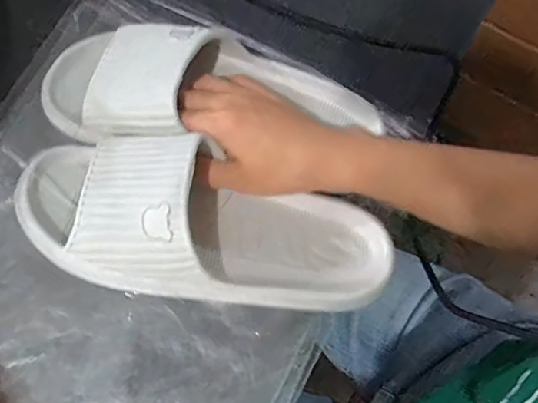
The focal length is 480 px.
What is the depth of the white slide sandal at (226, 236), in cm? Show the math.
Edge pixels: (13, 203), (393, 243)
Physical span ≈ 26.1 cm
Apparent span = sqrt((393 - 13)^2 + (243 - 203)^2) = 382 px
Depth = focal length * physical span / apparent span = 480 * 26.1 / 382 = 32.8 cm
